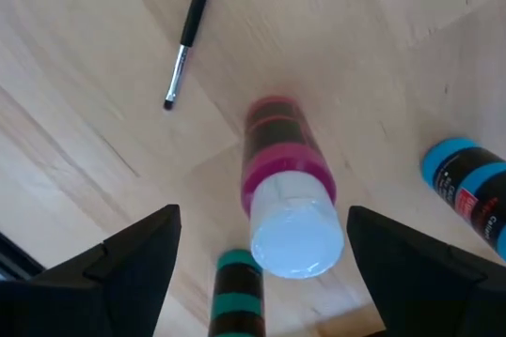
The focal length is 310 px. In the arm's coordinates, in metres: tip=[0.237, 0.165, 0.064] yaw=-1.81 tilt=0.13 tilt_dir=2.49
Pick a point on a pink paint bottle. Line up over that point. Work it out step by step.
Pink paint bottle: pixel (287, 197)
Going straight down, the gripper lands at: (267, 218)
Gap right in the picture: about 0.004 m
Gap up in the picture: about 0.020 m
Picture right, in the arm's axes = (cos(yaw), sin(yaw)) = (cos(-1.81), sin(-1.81)) = (-0.237, -0.972)
Picture up, in the arm's axes = (-sin(yaw), cos(yaw)) = (0.972, -0.237)
Move = gap right * picture right + gap up * picture up = 0.004 * (-0.237, -0.972) + 0.020 * (0.972, -0.237) = (0.018, -0.009) m
Goal = tip + move = (0.237, 0.165) + (0.018, -0.009) = (0.255, 0.156) m
Length of the move = sqrt(0.018^2 + (-0.009)^2) = 0.02012 m
Lined up to begin with (within 0.02 m)? 0.02012 >= 0.02, so no
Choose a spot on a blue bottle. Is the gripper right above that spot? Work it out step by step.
Blue bottle: pixel (483, 201)
Going straight down, the gripper lands at: (267, 218)
Gap right in the picture: about 0.098 m
Gap up in the picture: about -0.009 m (measured parallel to the ground, though from here the point appears above the landing spot)
Picture right, in the arm's axes = (cos(yaw), sin(yaw)) = (cos(-1.81), sin(-1.81)) = (-0.237, -0.972)
Picture up, in the arm's axes = (-sin(yaw), cos(yaw)) = (0.972, -0.237)
Move = gap right * picture right + gap up * picture up = 0.098 * (-0.237, -0.972) + (-0.009) * (0.972, -0.237) = (-0.032, -0.093) m
Goal = tip + move = (0.237, 0.165) + (-0.032, -0.093) = (0.205, 0.072) m
Length of the move = sqrt((-0.032)^2 + (-0.093)^2) = 0.098 m
Lined up (within 0.02 m)? 0.098 >= 0.02, so no
